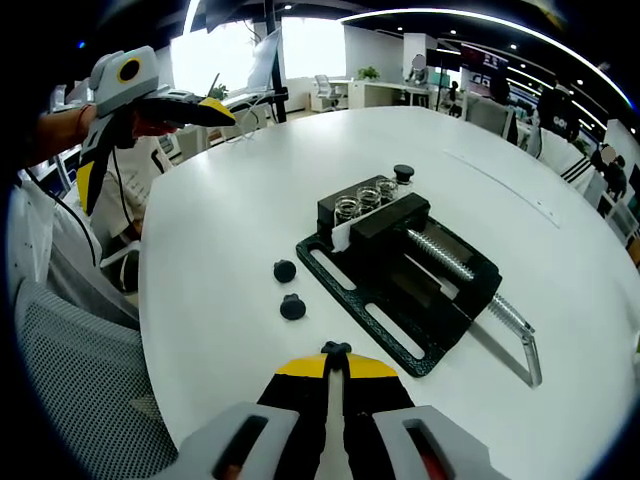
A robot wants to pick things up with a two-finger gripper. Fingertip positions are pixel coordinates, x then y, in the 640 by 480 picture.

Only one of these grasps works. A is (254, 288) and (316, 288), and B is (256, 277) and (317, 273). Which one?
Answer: B

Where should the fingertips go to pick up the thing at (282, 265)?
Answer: [[263, 282], [308, 266]]

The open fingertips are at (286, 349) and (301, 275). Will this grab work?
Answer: No

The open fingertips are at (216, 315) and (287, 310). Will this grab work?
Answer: No

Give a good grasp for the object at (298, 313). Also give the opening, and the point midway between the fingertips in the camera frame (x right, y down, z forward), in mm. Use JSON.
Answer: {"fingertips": [[268, 318], [316, 299]], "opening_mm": 40, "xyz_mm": [-28, 41, 154]}

